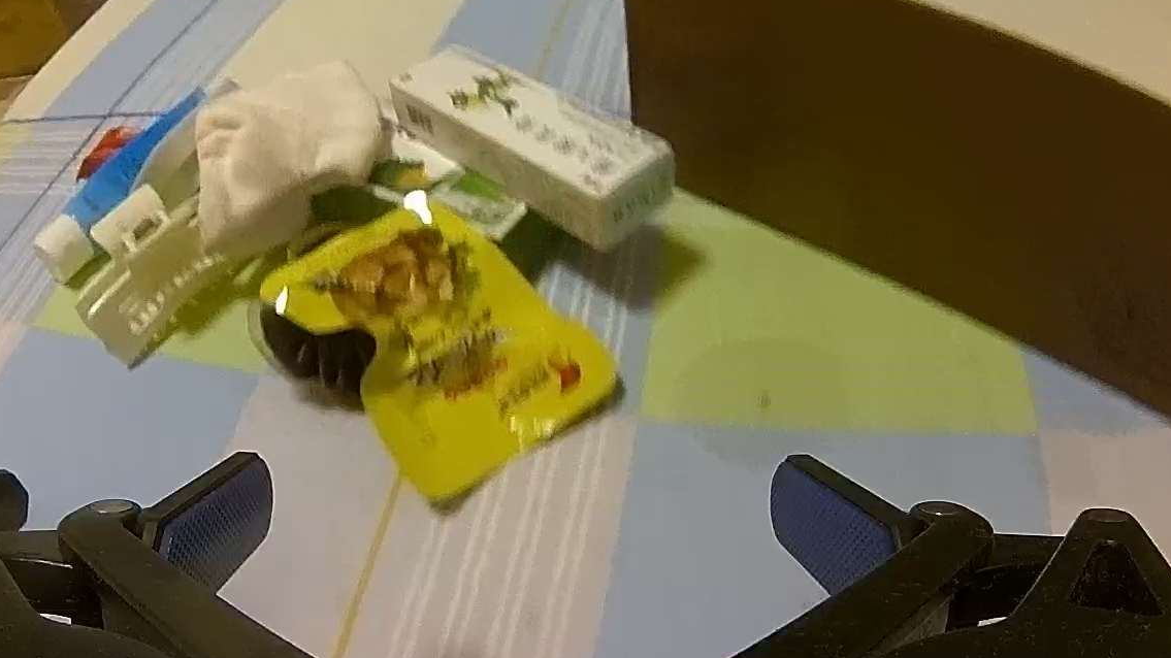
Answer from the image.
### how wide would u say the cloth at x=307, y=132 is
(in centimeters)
8.3

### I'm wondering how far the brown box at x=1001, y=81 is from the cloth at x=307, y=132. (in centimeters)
26.0

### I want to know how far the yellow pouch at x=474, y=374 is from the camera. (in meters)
0.262

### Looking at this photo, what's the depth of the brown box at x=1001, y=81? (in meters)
0.198

